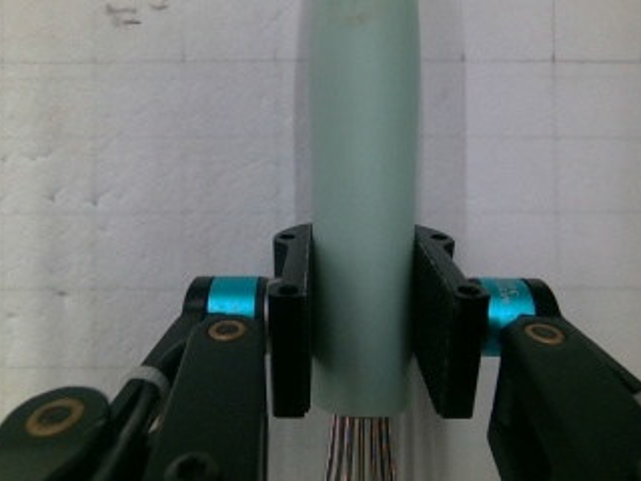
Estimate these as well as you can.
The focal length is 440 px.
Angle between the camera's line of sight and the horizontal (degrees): 89
